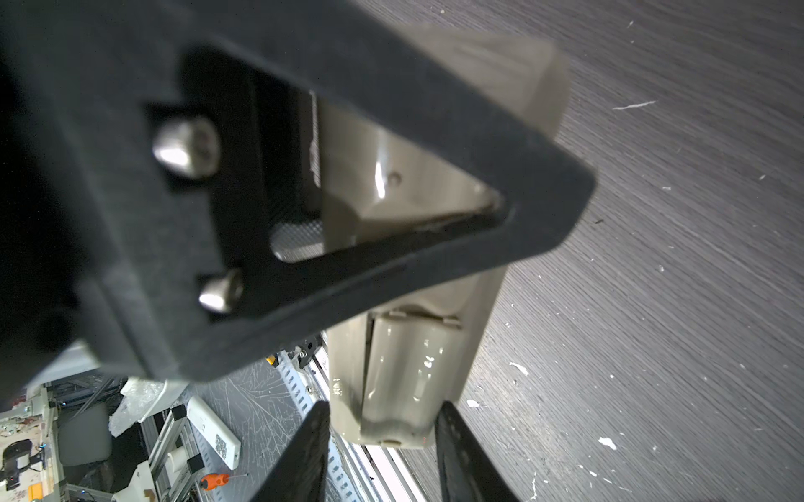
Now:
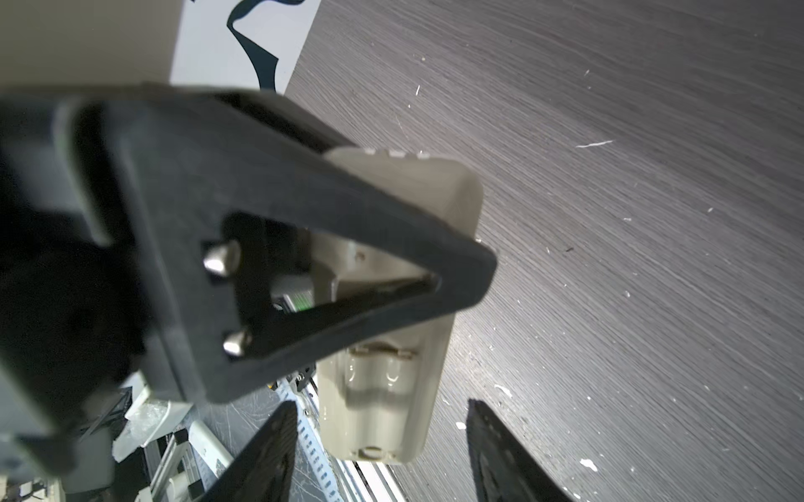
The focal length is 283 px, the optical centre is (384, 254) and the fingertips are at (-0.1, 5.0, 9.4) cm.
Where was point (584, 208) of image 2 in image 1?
[618, 176]
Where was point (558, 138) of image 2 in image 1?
[593, 99]
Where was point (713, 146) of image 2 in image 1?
[773, 105]
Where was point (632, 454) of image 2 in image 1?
[655, 433]
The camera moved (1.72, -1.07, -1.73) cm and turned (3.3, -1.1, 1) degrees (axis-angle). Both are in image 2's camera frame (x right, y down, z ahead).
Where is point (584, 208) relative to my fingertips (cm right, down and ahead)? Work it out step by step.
Same point in image 1: (618, 176)
Lens distortion: small
Without the rotation = (618, 176) rotated by (-3.3, 1.1, -1) degrees = (623, 188)
Parallax in x = 623 − 584 = 39 px
Pixels from centre = 623 − 384 = 239 px
Depth = (focal length × move right − pixels from centre × move ahead) / parallax = (283 × 1.72 − 239 × (-1.73)) / 39 = (486.76 − (-413.47)) / 39 = 900.23 / 39 = 23.1 cm
Right of the camera ≈ 16.5 cm
Down from the camera ≈ -3.6 cm
Offset = (right, down, depth) − fingertips = (16.5, -3.6, 23.1) − (-0.1, 5.0, 9.4) = (16.6, -8.6, 13.7) cm
Is that point where the fingertips would close? no
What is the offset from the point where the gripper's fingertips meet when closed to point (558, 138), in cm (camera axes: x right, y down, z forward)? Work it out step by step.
Same point in image 1: (593, 99)
Lens distortion: small
Without the rotation = (593, 99) rotated by (-3.3, 1.1, -1) degrees = (593, 114)
Parallax in x = 593 − 558 = 35 px
Pixels from centre = 593 − 384 = 209 px
Depth = (focal length × move right − pixels from centre × move ahead) / parallax = (283 × 1.72 − 209 × (-1.73)) / 35 = (486.76 − (-361.57)) / 35 = 848.33 / 35 = 24.2 cm
Right of the camera ≈ 14.9 cm
Down from the camera ≈ -9.4 cm
Offset = (right, down, depth) − fingertips = (14.9, -9.4, 24.2) − (-0.1, 5.0, 9.4) = (15.0, -14.4, 14.8) cm
Is that point where the fingertips would close? no
